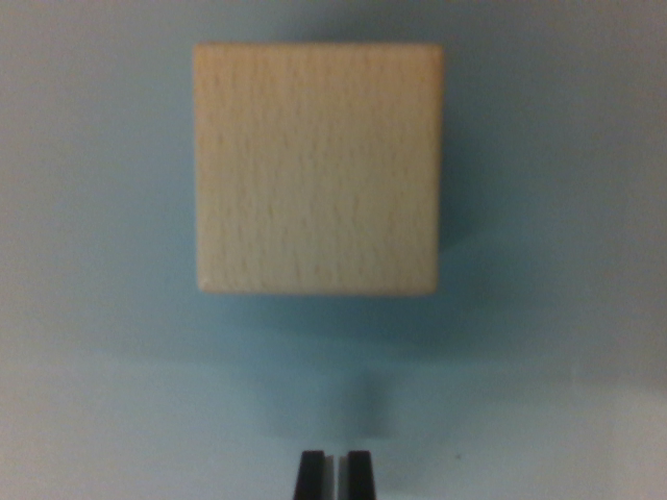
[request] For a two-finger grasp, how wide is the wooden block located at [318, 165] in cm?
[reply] 4.3cm
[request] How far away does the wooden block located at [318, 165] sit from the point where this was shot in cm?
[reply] 11.2cm
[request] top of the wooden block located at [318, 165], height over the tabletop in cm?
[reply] 4.6cm
